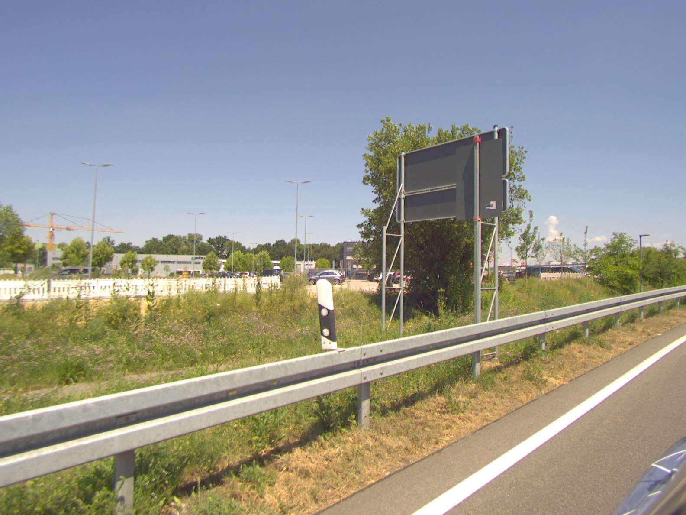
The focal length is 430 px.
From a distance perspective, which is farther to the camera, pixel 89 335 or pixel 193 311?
pixel 193 311

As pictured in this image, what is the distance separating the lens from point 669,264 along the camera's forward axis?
38.0 m

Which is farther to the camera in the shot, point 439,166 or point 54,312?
point 54,312

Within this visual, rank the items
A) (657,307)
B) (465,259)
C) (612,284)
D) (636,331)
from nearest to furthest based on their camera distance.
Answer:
(636,331), (657,307), (465,259), (612,284)

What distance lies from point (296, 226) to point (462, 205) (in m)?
37.8

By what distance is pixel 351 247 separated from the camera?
1834 cm

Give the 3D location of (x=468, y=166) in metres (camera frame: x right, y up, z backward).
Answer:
(1.56, 1.09, -5.47)

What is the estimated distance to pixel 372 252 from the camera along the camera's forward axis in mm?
18035

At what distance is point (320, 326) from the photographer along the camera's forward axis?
538 inches

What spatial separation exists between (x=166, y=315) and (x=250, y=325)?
2.39m

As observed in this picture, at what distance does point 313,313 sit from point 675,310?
10.7m

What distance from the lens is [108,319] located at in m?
10.9

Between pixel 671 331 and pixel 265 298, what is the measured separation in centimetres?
1069

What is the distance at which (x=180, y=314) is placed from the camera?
12.1 meters

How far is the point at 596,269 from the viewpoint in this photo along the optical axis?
113 ft

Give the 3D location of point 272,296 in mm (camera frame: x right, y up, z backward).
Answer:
(-2422, -1280, -14663)

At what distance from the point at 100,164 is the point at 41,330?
3026 centimetres

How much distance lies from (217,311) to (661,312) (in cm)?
1251

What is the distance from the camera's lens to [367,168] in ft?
63.1

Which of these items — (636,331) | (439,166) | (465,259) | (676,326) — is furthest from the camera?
(465,259)

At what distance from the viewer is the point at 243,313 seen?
13.5 metres

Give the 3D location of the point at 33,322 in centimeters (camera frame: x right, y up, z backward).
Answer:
(-727, -149, -977)

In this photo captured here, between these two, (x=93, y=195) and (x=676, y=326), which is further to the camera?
(x=93, y=195)
